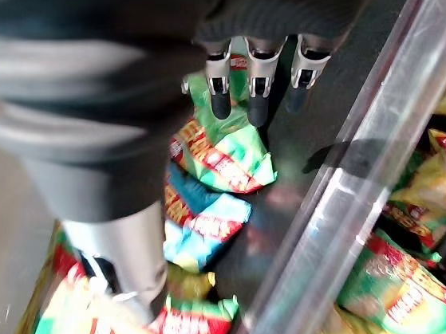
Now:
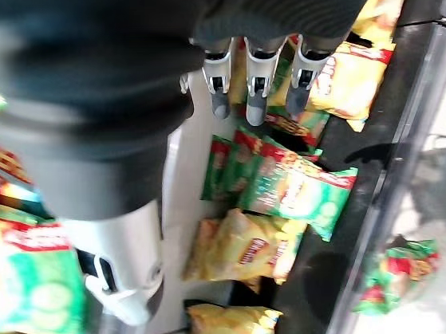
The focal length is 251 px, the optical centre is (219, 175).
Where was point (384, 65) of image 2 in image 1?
out of view
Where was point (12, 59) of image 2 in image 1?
on the gripper
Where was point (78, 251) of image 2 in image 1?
on the gripper
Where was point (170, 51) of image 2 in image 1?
on the gripper
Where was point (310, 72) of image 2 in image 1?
on the gripper
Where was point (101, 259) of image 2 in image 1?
on the gripper
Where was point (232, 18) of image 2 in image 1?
on the gripper
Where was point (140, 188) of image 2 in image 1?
on the gripper
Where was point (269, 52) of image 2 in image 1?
on the gripper
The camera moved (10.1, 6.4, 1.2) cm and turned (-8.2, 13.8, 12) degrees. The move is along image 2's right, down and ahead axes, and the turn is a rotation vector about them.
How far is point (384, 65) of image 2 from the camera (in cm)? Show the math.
Match in image 1: out of view, so can't triangulate
Depth by eye ~ 44.9 cm
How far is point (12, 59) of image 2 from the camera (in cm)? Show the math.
Match in image 1: it moves with the camera, so can't triangulate
Depth by eye ~ 4.1 cm
